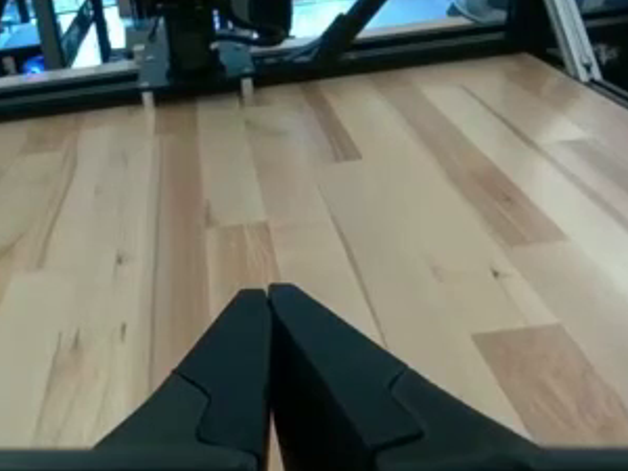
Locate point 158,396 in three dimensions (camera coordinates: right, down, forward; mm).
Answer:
(-16, 16, 68)

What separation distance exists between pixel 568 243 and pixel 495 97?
10.71 inches

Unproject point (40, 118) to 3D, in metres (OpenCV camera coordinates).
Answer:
(-0.300, -0.129, 0.705)

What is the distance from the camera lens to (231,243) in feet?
1.535

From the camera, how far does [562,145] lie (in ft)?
1.905

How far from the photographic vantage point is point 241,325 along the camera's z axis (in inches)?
3.49

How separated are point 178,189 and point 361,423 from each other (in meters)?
0.493

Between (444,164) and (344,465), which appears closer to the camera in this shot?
(344,465)

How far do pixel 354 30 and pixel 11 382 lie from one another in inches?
21.54

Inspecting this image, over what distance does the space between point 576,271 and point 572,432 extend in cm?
13.2

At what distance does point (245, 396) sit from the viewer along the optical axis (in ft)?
0.226

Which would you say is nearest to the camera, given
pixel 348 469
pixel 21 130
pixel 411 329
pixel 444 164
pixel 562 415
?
pixel 348 469

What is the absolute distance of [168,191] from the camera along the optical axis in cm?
53.9

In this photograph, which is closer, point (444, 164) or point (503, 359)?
point (503, 359)

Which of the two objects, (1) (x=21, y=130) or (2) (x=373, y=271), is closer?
(2) (x=373, y=271)

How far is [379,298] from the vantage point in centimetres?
40.9

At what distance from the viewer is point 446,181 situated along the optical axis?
537 millimetres

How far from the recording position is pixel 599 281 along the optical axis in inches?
16.44

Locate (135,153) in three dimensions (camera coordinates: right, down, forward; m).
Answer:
(-0.166, -0.076, 0.611)

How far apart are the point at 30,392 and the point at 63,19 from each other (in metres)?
2.011

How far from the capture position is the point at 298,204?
1.683 feet

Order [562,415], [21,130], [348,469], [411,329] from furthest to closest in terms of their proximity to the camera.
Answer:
1. [21,130]
2. [411,329]
3. [562,415]
4. [348,469]

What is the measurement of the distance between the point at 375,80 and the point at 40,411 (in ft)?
1.769
